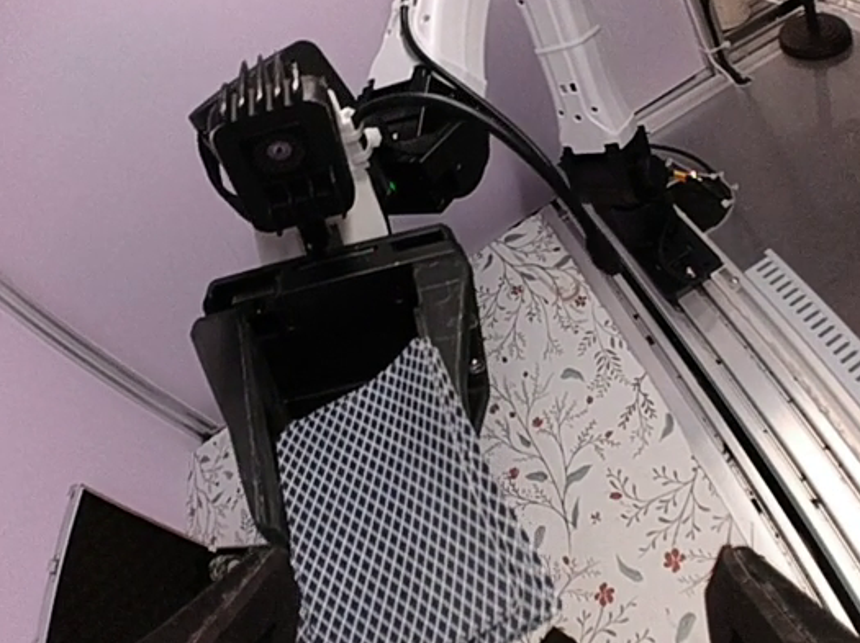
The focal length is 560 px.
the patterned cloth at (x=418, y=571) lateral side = Left
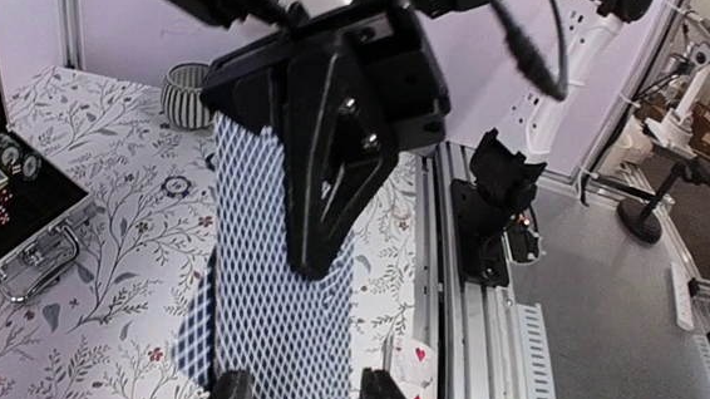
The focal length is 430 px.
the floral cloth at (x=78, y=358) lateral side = Left
